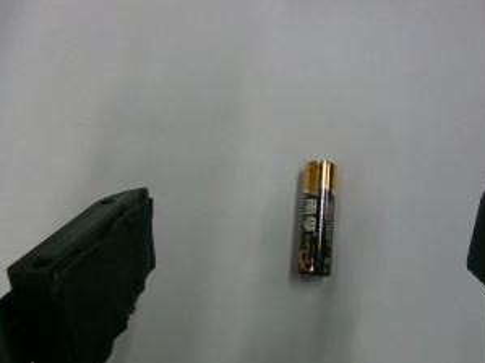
The overall length of the battery at column 320, row 169 works out to 1.9 inches.
The battery at column 320, row 169 has a width of 0.5 inches.
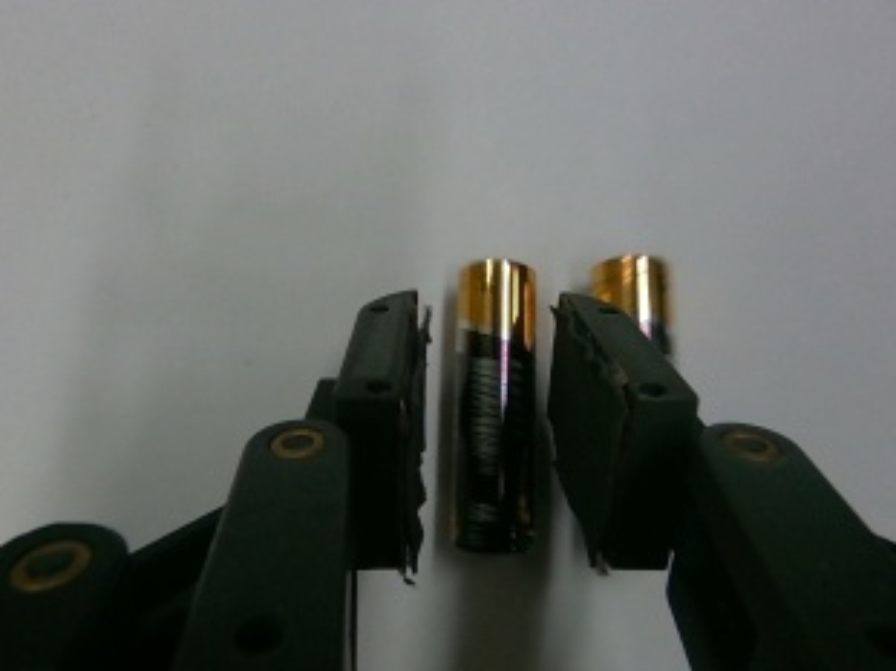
The overall length of the AA battery at column 494, row 413 works out to 1.7 inches.
The AA battery at column 494, row 413 has a width of 0.4 inches.
